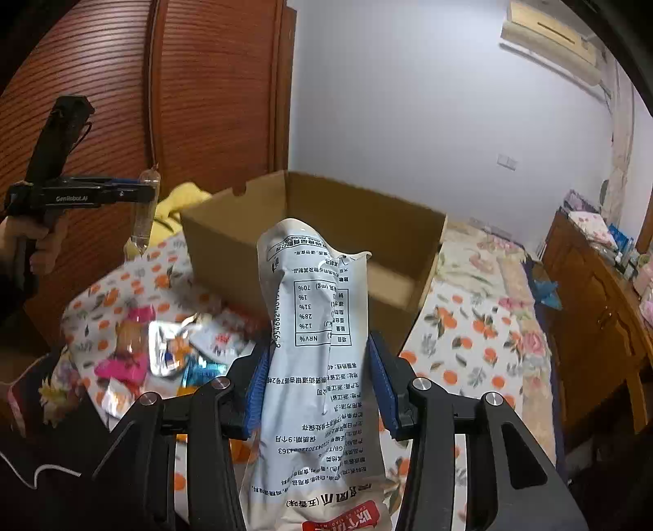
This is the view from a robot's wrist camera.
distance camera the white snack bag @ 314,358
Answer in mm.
Approximately 93 millimeters.
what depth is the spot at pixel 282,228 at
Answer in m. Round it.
Approximately 0.12 meters.
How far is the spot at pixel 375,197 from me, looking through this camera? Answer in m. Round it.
Approximately 0.39 meters.
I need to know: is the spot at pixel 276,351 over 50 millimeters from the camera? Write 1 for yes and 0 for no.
1
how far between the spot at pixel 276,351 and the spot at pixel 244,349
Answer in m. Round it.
Approximately 0.19 meters.
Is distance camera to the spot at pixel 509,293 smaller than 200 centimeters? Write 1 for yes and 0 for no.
1
